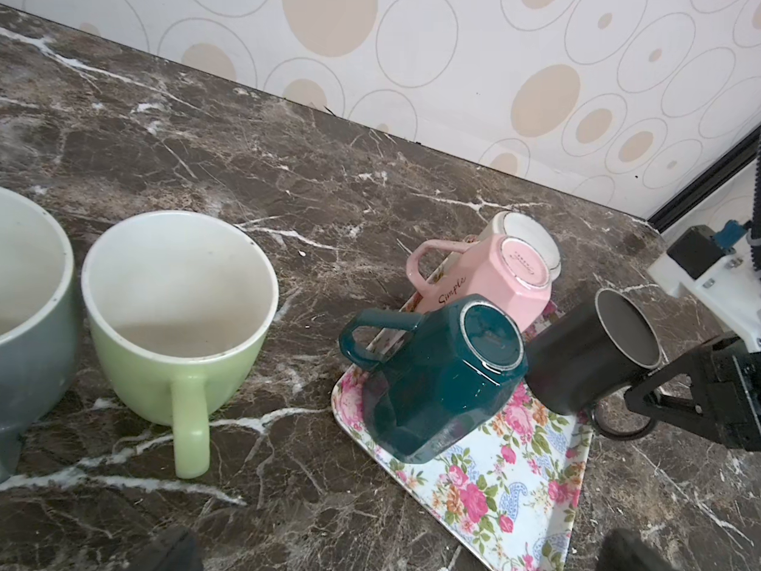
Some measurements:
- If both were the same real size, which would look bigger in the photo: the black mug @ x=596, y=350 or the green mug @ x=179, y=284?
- The green mug.
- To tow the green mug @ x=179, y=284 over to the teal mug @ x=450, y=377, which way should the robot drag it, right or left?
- Right.
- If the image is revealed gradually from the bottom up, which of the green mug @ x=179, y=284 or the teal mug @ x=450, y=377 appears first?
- The teal mug.
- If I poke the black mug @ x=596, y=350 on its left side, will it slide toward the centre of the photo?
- No.
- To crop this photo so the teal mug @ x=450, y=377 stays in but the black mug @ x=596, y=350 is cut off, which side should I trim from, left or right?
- Right.
